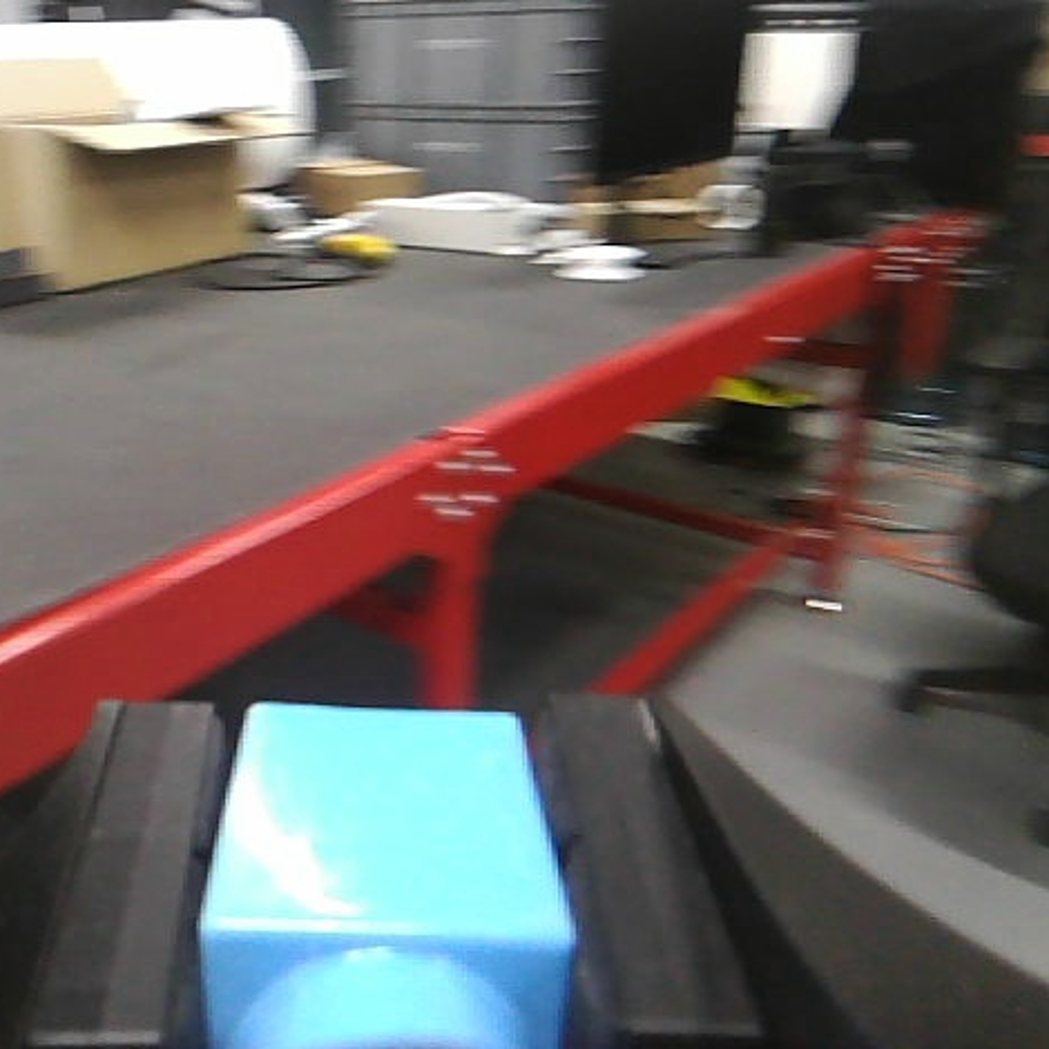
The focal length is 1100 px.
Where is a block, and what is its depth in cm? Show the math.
Position in the image: (389, 842)
Opposite edges: (208, 877), (563, 877)
Size in the image = 563 − 208 = 355 px
True size ≈ 3.0 cm
Distance from the camera = focal length × true size ÷ size in the image = 1100 × 3.0 ÷ 355 = 9.3 cm
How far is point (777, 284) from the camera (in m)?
1.627
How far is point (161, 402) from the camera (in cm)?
120.8
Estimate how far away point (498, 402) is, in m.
1.166
